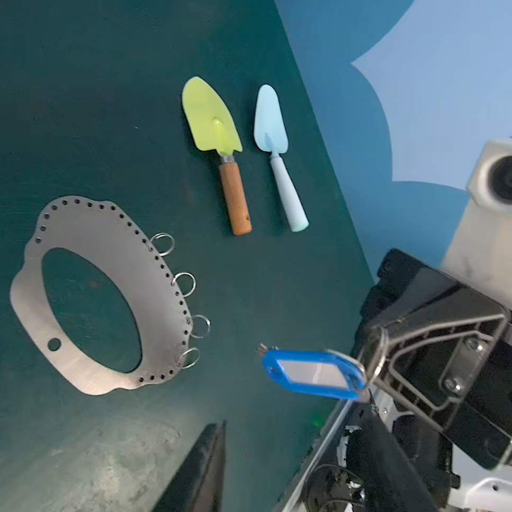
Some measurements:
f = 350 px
the keys seen at x=315, y=372 from gripper fingertips ... 4.4 cm.
gripper-frame vertical shift to the yellow-green shovel seen at x=213, y=124 ... 0.4 cm up.
the yellow-green shovel seen at x=213, y=124 along-axis offset from the jaw tips ... 37.4 cm.
required lateral move for the yellow-green shovel seen at x=213, y=124 ... Left.
